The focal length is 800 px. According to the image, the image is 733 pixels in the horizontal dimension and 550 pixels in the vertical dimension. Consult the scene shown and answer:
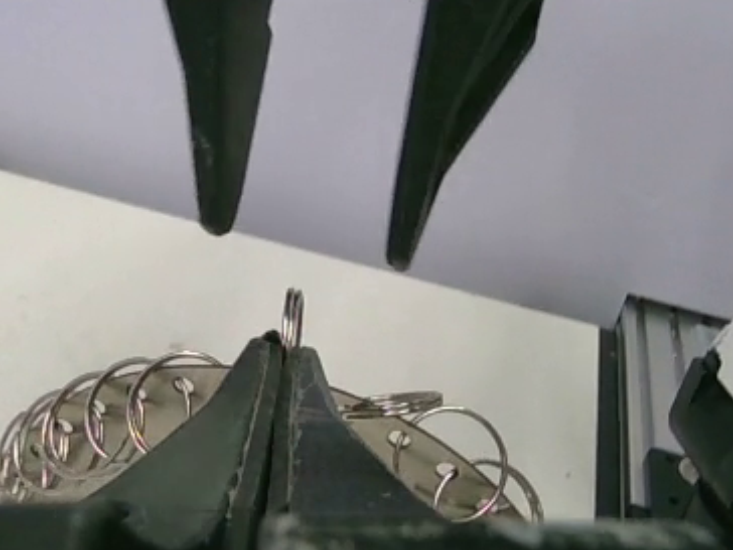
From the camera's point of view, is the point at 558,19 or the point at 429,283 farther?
the point at 429,283

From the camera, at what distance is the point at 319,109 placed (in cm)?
72.8

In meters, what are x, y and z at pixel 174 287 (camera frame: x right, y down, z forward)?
(-0.164, 0.010, 0.667)

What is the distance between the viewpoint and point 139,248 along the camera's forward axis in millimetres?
708

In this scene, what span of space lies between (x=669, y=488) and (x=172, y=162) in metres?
0.539

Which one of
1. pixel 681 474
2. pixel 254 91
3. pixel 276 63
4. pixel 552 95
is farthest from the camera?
pixel 276 63

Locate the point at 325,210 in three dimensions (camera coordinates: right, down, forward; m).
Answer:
(-0.041, -0.063, 0.778)

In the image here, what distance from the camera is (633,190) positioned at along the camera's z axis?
2.285 feet

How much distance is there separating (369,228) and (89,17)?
0.338 m

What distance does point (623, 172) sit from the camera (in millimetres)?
690

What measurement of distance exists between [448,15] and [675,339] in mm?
619

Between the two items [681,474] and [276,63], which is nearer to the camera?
[681,474]

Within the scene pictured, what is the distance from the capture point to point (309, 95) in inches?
28.49

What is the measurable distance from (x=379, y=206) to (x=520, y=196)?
132mm

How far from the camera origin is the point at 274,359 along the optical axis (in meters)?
0.132

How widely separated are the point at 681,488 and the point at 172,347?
374 mm

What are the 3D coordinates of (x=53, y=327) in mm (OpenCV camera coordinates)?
(-243, 41, 599)

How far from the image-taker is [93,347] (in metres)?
0.585

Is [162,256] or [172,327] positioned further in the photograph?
[162,256]

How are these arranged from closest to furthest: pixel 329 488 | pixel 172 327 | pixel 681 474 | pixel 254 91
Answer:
pixel 329 488 → pixel 254 91 → pixel 681 474 → pixel 172 327

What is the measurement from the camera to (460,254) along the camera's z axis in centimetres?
76.7

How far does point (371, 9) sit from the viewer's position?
67.1 centimetres

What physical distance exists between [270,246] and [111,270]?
150 mm
